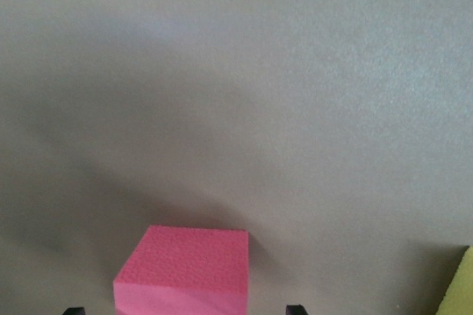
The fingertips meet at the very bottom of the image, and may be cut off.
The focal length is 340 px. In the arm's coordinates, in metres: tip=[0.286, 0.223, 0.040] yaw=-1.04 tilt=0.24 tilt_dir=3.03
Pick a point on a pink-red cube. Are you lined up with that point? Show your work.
Pink-red cube: at (183, 308)
Going straight down, the gripper lands at: (186, 311)
Error right in the image ~ 0.001 m
Error up in the image ~ 0.012 m
Image right, in the arm's axes = (cos(yaw), sin(yaw)) = (cos(-1.04), sin(-1.04)) = (0.506, -0.862)
Image up, in the arm's axes = (-sin(yaw), cos(yaw)) = (0.862, 0.506)
Move = error right * image right + error up * image up = 0.001 * (0.506, -0.862) + 0.012 * (0.862, 0.506) = (0.011, 0.005) m
Goal = tip + move = (0.286, 0.223) + (0.011, 0.005) = (0.297, 0.228) m
Length of the move = sqrt(0.011**2 + 0.005**2) = 0.012 m
Lined up (within 0.02 m)? 0.012 < 0.02, so yes
